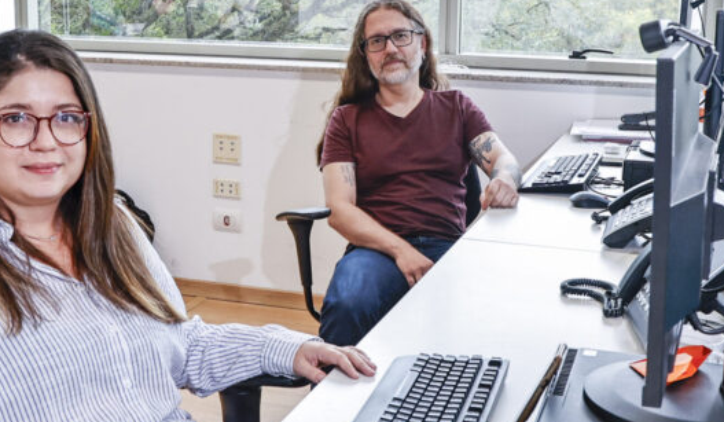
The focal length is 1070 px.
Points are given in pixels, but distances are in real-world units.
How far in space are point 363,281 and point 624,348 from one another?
0.97 m

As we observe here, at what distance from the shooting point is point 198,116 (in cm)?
412

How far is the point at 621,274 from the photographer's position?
6.71 feet

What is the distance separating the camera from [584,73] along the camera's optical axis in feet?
12.3

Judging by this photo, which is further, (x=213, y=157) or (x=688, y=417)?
(x=213, y=157)

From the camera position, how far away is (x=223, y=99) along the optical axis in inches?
160

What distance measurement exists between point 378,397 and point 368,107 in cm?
158

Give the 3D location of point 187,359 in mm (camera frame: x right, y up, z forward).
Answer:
(-268, -228, 1635)

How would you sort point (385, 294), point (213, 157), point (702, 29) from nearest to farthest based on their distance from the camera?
point (385, 294), point (702, 29), point (213, 157)

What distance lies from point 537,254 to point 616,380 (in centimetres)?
94

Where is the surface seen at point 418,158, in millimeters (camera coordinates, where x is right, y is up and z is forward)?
(149, 138, 2848)

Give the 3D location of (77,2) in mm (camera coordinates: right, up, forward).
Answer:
(-1177, 864, 4426)

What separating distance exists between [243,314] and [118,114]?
38.0 inches

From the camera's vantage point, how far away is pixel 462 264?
2.11 m

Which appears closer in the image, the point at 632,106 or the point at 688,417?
the point at 688,417

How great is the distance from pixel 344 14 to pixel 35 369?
9.38 feet

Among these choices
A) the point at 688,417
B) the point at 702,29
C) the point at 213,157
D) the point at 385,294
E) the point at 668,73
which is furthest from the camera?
the point at 213,157

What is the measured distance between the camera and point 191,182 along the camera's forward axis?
13.7ft

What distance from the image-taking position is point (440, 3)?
3.94 metres

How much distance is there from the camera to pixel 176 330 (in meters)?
1.61

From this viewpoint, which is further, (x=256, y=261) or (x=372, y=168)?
(x=256, y=261)

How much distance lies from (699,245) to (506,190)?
5.11 ft

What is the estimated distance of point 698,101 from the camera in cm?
128
